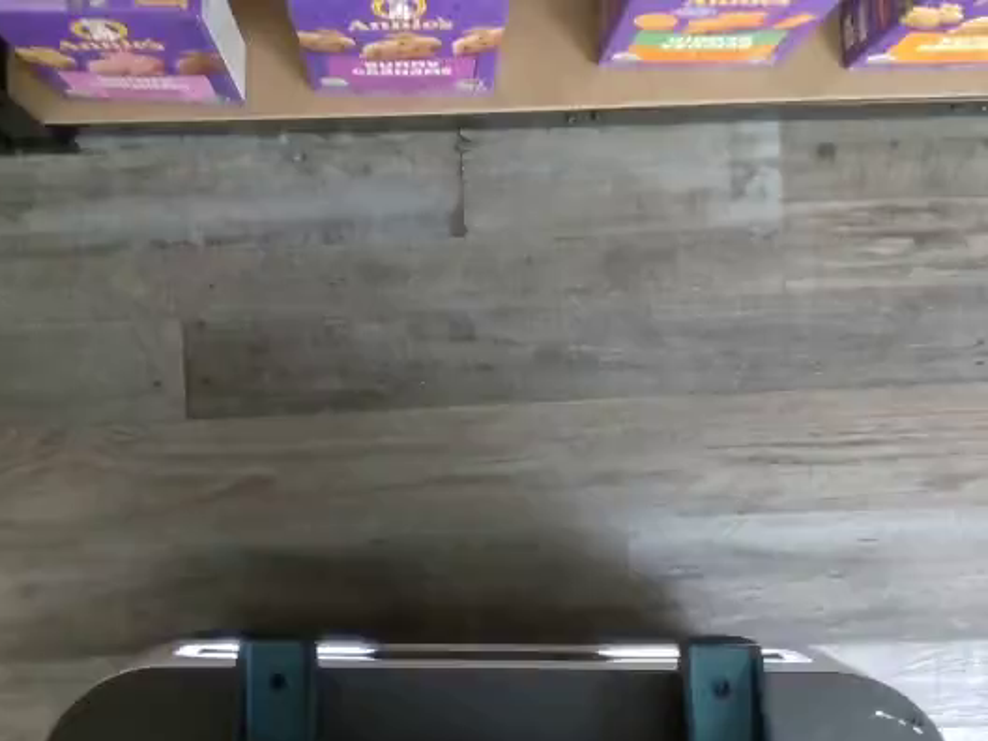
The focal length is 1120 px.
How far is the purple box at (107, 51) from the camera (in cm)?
78.3
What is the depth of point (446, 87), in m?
0.853
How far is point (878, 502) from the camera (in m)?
0.937
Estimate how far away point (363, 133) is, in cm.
94.6
